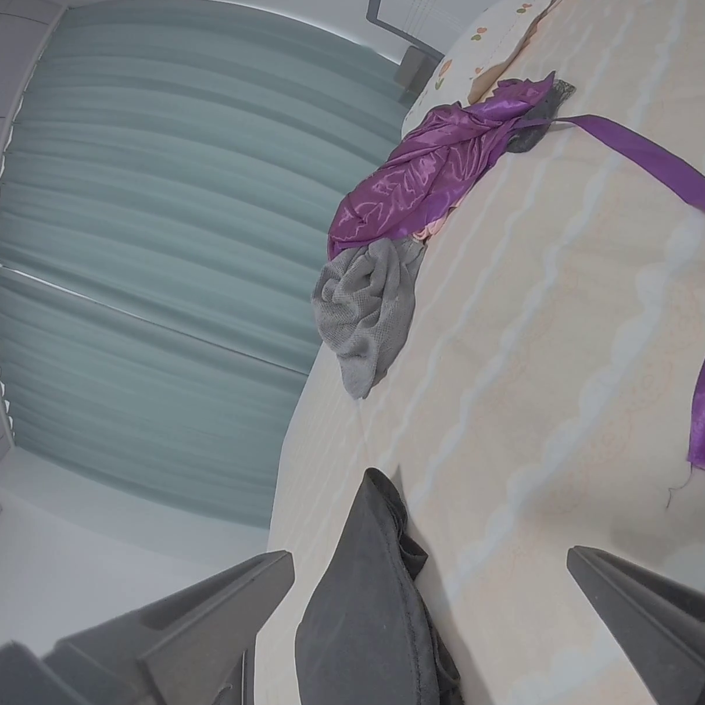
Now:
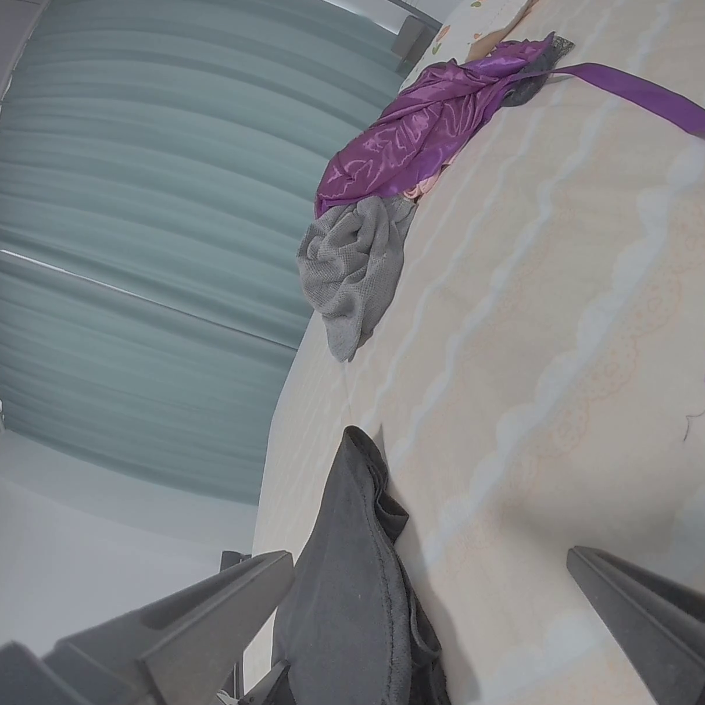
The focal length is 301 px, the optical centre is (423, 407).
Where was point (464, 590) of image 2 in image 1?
[480, 625]
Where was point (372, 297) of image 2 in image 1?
[386, 340]
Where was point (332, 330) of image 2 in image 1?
[346, 369]
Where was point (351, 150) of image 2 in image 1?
[361, 191]
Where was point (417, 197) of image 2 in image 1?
[426, 239]
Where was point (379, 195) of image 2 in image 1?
[389, 237]
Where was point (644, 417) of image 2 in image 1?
[635, 484]
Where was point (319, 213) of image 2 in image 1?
[332, 255]
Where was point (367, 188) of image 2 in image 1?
[378, 231]
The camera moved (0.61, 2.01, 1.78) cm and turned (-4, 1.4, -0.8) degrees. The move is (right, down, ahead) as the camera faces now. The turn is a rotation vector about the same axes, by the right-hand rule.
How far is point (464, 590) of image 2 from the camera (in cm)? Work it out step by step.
Match in image 1: (480, 625)
Lens distortion: too large to triangulate
Estimated depth ≈ 12.6 cm
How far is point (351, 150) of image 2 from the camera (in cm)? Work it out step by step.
Match in image 1: (361, 191)
Lens distortion: too large to triangulate
Estimated depth ≈ 34.8 cm
